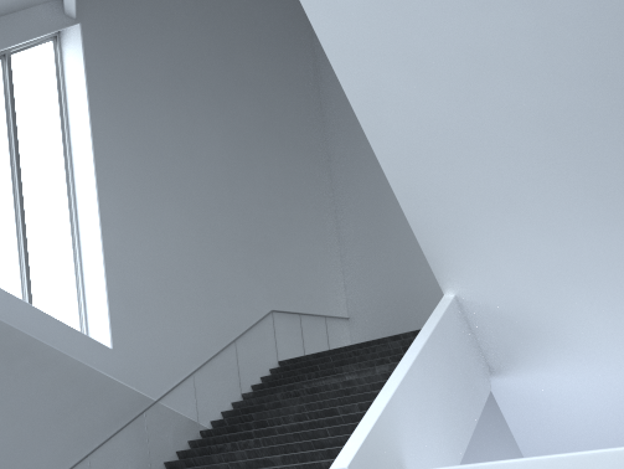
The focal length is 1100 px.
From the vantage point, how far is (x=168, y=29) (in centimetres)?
2260

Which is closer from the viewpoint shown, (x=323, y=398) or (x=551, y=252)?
(x=551, y=252)

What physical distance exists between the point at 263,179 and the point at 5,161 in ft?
22.9

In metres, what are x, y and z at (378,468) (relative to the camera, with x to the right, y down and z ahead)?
(0.78, 2.74, 12.75)

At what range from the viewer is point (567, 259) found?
15.1m

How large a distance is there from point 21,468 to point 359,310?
11134 millimetres

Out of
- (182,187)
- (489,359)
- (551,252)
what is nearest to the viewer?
(551,252)

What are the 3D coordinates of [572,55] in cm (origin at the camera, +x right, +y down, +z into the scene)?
(286, -197, 1206)

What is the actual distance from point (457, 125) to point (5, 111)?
336 inches

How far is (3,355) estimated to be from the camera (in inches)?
669

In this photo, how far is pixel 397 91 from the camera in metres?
14.2

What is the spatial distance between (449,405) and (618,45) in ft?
21.2

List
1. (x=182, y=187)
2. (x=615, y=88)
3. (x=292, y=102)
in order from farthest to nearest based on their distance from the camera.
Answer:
(x=292, y=102) > (x=182, y=187) > (x=615, y=88)

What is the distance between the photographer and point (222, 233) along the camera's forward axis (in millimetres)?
22725

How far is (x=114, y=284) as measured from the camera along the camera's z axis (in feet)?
64.1

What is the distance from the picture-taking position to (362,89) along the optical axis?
14.6m

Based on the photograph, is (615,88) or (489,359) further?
(489,359)

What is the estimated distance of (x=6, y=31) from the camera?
1863 centimetres

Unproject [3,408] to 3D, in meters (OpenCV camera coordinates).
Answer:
(-4.61, 2.62, 16.76)

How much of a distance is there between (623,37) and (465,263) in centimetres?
578

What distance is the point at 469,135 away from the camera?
1414cm

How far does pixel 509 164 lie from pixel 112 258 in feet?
27.1

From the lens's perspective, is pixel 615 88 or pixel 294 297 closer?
pixel 615 88
